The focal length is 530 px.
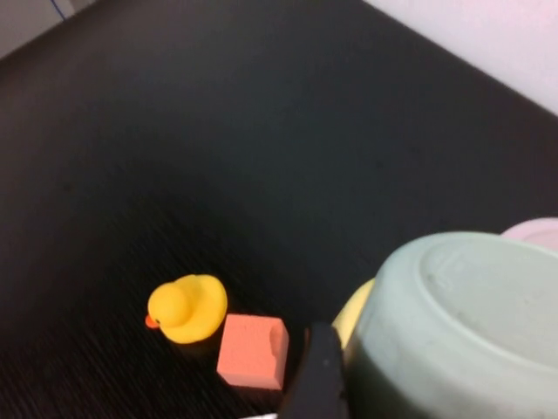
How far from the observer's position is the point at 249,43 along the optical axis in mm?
492

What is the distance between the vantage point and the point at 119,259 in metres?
0.387

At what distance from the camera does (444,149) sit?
1.325 feet

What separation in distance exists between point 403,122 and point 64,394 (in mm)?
315

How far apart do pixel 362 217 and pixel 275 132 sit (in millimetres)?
108

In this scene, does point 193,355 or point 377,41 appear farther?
point 377,41

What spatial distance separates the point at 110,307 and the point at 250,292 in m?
0.099

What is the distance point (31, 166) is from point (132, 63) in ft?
0.440

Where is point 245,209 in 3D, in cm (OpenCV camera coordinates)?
(-2.0, -0.5, 39.7)

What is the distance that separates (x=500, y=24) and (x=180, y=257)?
306 mm

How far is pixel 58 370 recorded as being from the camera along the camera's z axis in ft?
1.146

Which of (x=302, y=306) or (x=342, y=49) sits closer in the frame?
(x=302, y=306)

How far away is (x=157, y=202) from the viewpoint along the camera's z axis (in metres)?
0.410

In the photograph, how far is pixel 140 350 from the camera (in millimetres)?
349

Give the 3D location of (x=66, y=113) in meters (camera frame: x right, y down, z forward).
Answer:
(-0.183, -0.092, 0.474)

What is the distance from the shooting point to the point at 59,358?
0.353 metres

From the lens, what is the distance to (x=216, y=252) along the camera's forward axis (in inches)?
14.98

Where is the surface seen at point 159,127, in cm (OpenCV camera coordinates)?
(-9.6, -7.6, 45.1)

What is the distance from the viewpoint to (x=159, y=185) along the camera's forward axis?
419mm

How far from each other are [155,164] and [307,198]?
0.130 meters

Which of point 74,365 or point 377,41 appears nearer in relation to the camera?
point 74,365
